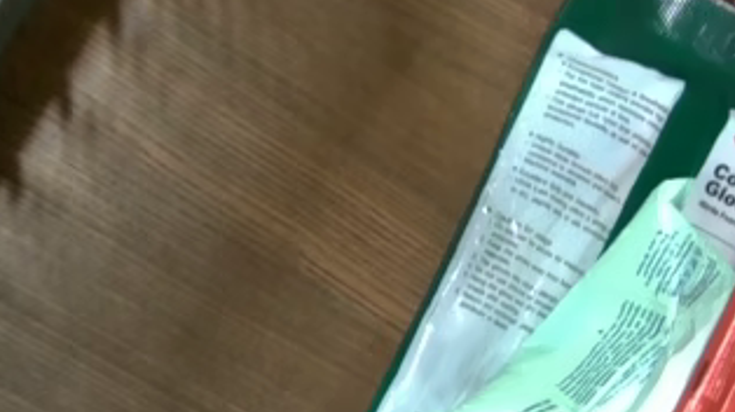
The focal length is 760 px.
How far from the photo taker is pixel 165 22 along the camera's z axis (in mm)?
298

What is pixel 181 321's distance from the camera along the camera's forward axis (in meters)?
0.28

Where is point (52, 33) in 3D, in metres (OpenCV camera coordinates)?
(-0.122, -0.066, 0.291)

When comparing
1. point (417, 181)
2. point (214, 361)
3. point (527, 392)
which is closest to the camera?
point (527, 392)

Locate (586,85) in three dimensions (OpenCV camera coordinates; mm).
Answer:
(82, -44, 301)

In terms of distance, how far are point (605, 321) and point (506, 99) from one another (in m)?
0.10

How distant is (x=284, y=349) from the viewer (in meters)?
0.28

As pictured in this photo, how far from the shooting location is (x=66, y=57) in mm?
290

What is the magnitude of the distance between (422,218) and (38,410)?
0.533ft

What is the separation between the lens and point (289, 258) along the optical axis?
28.9 centimetres

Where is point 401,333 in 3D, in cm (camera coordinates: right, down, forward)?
(1.2, 4.9, 28.9)

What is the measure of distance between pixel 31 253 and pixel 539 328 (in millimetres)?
187

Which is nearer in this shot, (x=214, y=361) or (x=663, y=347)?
(x=663, y=347)

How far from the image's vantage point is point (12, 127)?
0.930ft

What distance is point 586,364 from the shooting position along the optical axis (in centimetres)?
25.0

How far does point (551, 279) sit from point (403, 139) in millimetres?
77

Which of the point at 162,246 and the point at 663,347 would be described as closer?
the point at 663,347

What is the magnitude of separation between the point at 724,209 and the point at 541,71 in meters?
0.09

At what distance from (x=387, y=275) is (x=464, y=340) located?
3.9cm

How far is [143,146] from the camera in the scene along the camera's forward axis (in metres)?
0.29

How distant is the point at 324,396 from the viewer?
11.09 inches

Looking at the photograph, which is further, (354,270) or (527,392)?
(354,270)

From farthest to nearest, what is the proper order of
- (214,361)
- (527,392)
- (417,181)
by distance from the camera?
1. (417,181)
2. (214,361)
3. (527,392)
